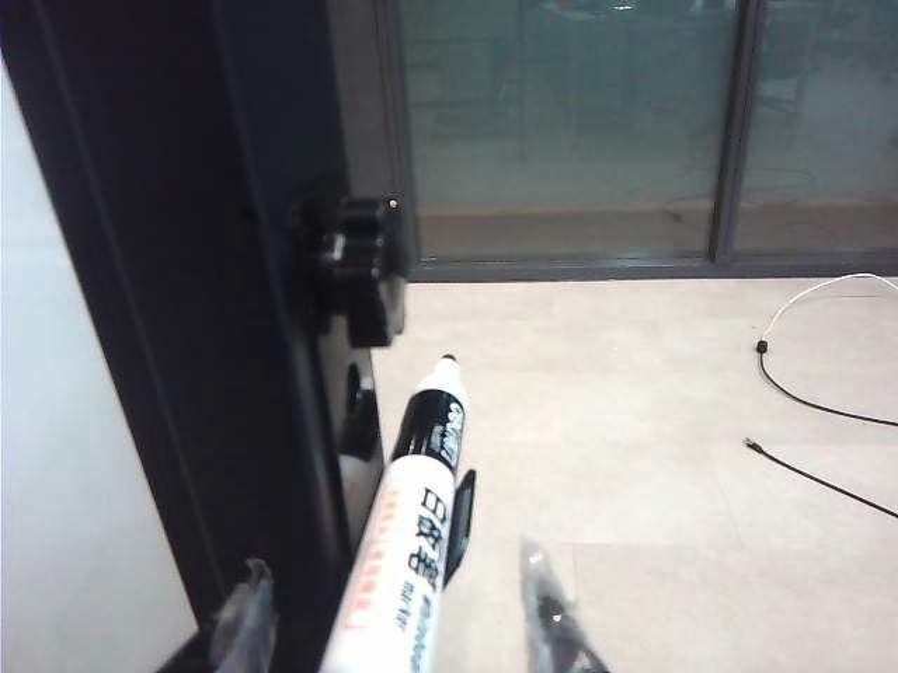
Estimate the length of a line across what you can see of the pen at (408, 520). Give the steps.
True size ≈ 1.8 cm
Edge pixels: (371, 508), (467, 540)
Size in the image = √((467 - 371)² + (540 - 508)²) = 101 px
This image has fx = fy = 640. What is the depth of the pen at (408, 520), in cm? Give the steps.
Depth = focal length × true size / size in the image = 640 × 1.8 / 101 = 11.4 cm
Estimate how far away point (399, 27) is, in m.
1.781
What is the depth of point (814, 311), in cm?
189.4
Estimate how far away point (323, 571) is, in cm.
10.3
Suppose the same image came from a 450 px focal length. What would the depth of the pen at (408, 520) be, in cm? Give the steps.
Depth = focal length × true size / size in the image = 450 × 1.8 / 101 = 8.0 cm
